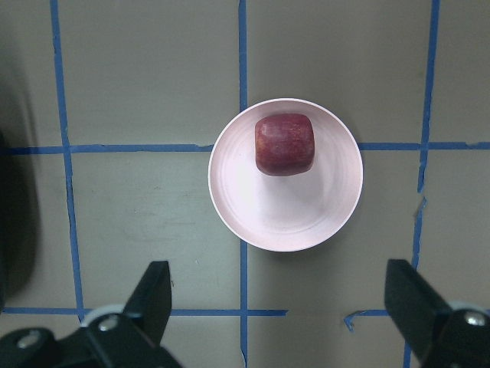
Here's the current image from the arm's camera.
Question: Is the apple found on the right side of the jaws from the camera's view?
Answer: Yes.

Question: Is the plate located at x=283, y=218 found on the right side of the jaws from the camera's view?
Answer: Yes.

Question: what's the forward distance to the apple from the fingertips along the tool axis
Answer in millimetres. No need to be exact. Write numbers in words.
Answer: Two hundred forty-seven millimetres.

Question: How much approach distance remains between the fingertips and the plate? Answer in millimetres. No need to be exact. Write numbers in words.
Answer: Three hundred eighteen millimetres.

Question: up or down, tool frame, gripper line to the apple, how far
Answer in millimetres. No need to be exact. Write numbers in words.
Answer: Thirty-one millimetres up.

